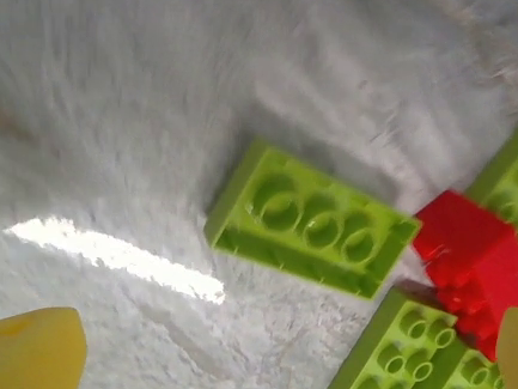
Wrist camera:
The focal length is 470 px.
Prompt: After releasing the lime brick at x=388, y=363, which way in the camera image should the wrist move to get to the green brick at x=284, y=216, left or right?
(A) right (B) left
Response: B

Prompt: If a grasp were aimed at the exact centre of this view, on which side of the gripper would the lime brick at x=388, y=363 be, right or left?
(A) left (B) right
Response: B

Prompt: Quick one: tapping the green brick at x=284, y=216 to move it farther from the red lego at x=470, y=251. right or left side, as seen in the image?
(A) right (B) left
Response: A

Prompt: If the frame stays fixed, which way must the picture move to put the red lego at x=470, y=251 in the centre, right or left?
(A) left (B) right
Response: A

